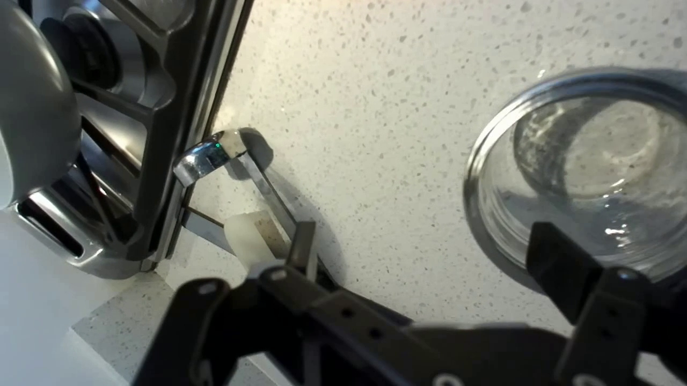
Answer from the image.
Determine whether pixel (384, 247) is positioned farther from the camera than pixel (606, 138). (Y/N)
Y
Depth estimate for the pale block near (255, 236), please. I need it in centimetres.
32.9 cm
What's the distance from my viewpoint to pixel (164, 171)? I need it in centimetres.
32.4 cm
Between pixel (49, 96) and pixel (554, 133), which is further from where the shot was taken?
Pixel (49, 96)
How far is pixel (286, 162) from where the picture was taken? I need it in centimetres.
30.0 cm
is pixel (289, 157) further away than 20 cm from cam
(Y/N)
Y
